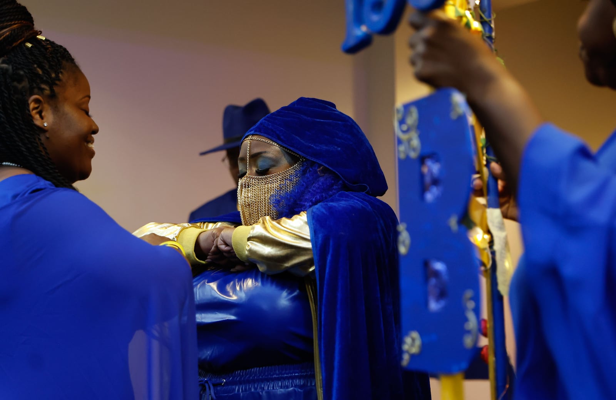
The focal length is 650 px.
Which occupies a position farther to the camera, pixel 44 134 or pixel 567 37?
pixel 567 37

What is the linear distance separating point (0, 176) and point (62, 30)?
2291 millimetres

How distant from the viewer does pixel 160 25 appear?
3666mm

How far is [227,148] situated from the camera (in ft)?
10.8

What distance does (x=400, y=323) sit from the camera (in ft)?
5.83

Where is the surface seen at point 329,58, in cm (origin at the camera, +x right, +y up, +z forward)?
(13, 88, 405)

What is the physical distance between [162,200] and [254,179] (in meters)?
1.80

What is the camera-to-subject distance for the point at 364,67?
403 centimetres

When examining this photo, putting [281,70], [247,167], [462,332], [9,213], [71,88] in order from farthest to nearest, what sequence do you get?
[281,70] > [247,167] > [71,88] > [9,213] > [462,332]

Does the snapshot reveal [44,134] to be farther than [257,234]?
No

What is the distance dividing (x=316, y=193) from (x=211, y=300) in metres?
0.42

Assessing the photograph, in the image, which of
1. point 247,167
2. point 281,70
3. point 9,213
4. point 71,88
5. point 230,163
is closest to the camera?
point 9,213

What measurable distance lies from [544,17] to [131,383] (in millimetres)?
3254

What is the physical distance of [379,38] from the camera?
3.88 metres

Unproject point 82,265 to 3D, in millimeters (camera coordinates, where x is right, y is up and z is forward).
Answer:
(-414, -120, 1198)

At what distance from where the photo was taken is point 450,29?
0.80 meters

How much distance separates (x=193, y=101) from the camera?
3.74m

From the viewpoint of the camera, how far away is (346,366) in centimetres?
159

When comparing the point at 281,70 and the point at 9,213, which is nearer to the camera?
the point at 9,213

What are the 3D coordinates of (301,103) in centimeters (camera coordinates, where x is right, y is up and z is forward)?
(-2, 30, 202)

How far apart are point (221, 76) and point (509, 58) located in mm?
1644

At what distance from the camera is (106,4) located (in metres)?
3.51

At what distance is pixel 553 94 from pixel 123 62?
2371 millimetres
